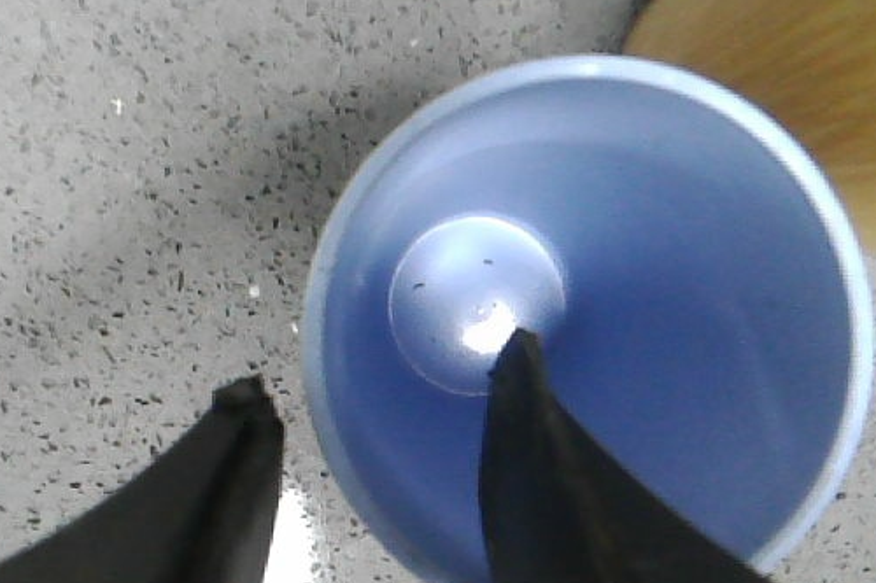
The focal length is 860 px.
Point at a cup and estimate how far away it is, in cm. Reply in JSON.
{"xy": [614, 207], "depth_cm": 16.4}
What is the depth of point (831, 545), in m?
0.22
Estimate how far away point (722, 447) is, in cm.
13.6
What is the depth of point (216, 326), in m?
0.22
